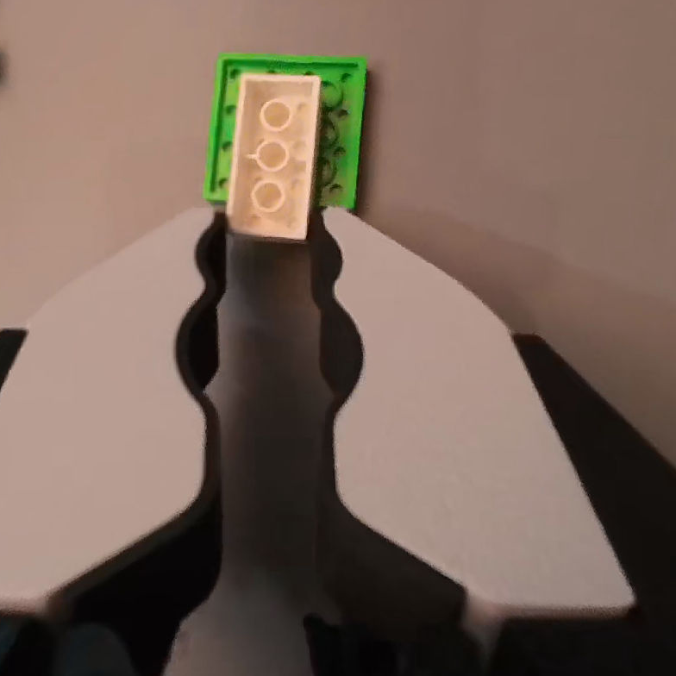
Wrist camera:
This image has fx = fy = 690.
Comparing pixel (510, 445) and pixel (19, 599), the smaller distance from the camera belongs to pixel (19, 599).
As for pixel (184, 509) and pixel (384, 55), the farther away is pixel (384, 55).
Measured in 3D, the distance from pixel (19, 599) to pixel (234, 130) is ten centimetres.
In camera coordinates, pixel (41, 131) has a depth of fifteen centimetres.
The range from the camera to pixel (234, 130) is thirteen centimetres.
